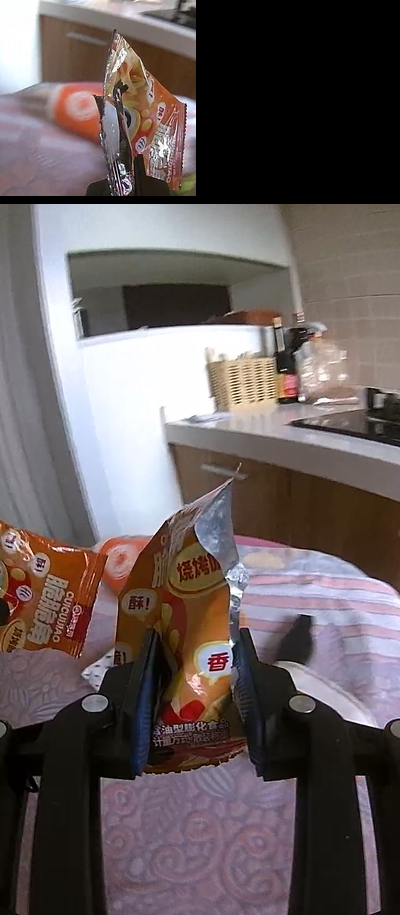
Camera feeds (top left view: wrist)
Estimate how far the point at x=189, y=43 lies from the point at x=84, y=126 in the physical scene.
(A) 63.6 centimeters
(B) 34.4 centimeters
(B) 34.4 centimeters

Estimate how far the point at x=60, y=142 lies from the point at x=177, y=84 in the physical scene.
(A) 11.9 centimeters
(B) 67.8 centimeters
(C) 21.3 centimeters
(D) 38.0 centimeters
(D) 38.0 centimeters

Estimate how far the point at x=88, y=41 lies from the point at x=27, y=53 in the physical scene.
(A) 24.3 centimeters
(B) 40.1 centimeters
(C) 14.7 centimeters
(A) 24.3 centimeters

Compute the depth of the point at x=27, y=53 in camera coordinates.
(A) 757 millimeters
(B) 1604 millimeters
(A) 757 millimeters

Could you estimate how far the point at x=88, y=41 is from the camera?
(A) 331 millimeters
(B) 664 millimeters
(B) 664 millimeters

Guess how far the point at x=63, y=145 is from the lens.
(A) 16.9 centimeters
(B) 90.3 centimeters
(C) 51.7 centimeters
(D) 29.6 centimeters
(D) 29.6 centimeters

